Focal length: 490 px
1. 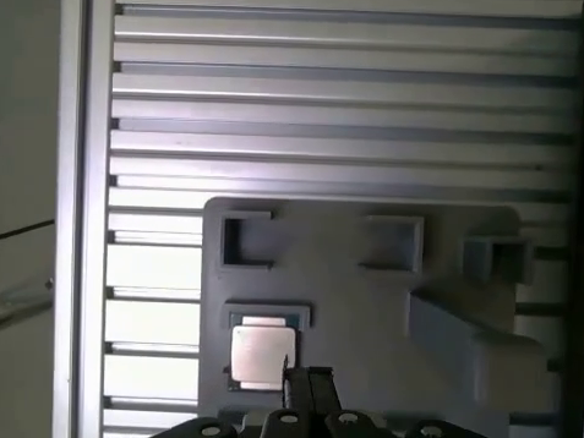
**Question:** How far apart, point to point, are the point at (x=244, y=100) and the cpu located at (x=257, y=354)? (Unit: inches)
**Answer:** 6.8 inches

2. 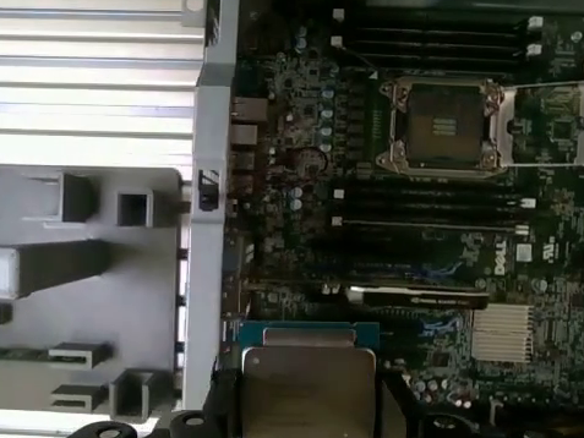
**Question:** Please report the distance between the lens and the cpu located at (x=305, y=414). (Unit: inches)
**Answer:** 6.0 inches

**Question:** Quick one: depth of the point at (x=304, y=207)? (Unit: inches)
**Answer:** 15.0 inches

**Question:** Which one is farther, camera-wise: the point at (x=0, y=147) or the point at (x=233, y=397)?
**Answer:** the point at (x=0, y=147)

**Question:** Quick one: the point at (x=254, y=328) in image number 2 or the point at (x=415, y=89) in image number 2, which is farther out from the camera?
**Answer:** the point at (x=415, y=89) in image number 2

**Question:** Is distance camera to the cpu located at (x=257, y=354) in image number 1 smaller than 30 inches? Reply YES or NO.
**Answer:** YES

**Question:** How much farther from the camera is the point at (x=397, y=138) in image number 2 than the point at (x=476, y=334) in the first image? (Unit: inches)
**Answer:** 6.7 inches

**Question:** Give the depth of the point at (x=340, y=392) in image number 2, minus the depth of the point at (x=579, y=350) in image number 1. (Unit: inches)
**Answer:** -7.0 inches

